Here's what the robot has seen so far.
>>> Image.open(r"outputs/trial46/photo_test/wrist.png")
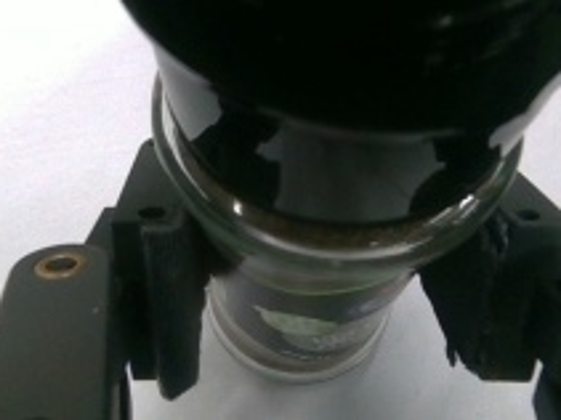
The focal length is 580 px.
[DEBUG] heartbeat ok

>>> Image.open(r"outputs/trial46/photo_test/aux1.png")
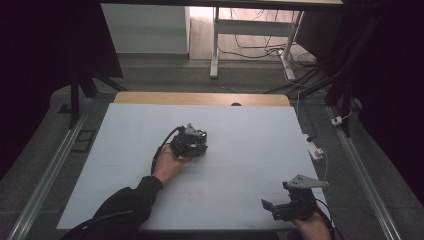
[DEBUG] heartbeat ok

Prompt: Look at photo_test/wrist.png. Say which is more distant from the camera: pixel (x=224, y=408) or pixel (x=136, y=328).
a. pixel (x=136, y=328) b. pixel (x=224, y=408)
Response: b.

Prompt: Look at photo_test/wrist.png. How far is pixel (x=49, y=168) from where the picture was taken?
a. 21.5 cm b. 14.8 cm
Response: b.

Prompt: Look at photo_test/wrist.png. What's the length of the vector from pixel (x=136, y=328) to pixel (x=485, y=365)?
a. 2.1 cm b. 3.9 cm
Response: b.

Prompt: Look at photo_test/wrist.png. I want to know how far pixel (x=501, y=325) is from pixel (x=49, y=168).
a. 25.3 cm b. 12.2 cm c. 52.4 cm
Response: b.

